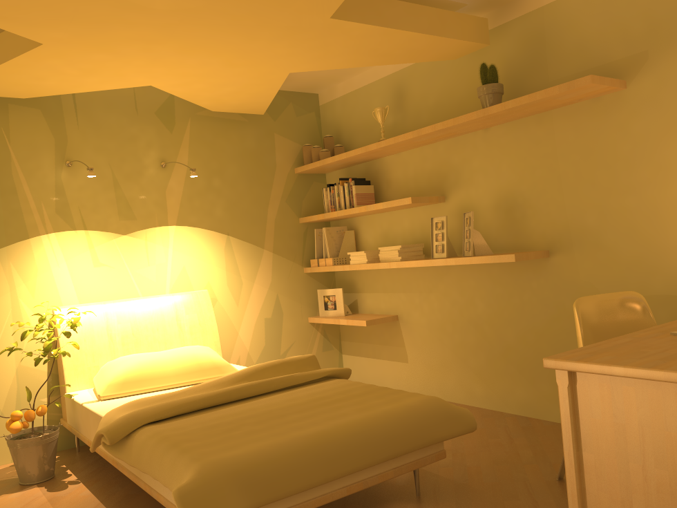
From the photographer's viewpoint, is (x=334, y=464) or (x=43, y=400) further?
(x=43, y=400)

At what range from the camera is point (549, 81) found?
332cm

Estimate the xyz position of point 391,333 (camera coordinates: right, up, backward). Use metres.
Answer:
(0.39, -0.59, -4.57)

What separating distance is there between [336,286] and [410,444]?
9.14 feet

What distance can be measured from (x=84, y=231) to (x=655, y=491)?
11.6 ft

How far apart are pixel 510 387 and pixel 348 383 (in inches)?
48.6

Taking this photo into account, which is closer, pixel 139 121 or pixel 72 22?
pixel 72 22

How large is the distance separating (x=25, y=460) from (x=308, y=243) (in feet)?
8.28

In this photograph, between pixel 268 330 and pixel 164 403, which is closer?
pixel 164 403

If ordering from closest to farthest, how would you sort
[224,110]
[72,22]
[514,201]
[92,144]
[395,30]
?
[72,22]
[395,30]
[514,201]
[92,144]
[224,110]

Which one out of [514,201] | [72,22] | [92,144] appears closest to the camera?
[72,22]

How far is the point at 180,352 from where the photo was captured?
12.2ft

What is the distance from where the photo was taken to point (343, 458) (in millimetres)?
2190

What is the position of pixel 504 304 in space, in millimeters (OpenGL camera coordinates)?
(1002, -304, -3684)

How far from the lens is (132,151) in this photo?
417 cm

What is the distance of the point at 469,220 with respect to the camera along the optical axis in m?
3.60

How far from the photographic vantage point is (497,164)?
365 cm

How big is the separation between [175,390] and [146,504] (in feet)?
2.41

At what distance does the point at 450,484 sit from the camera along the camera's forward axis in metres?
2.70

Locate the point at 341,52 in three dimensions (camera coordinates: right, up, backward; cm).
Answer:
(2, 110, -335)

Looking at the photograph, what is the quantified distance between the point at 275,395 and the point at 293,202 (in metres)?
2.29

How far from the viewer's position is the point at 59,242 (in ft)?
12.7

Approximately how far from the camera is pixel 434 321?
4186mm
